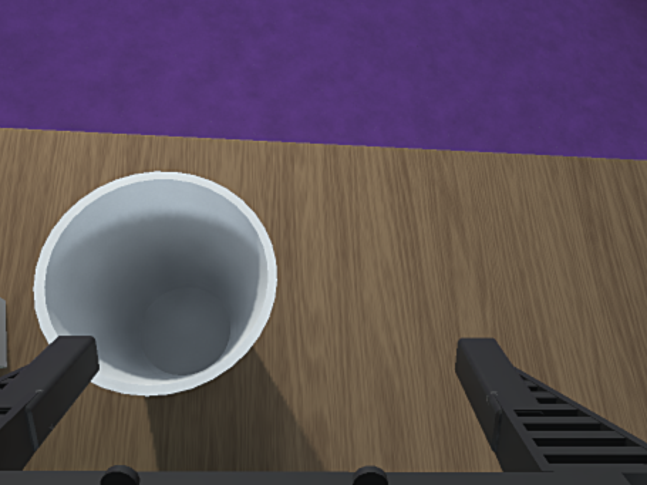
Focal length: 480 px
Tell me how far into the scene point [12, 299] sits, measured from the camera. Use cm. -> 24.8 centimetres
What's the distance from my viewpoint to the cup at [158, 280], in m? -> 0.242 metres
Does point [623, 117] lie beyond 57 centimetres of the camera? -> yes
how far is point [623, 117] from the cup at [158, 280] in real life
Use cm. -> 155.8 centimetres
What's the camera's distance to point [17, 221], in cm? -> 26.1 centimetres
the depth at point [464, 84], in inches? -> 52.3 inches
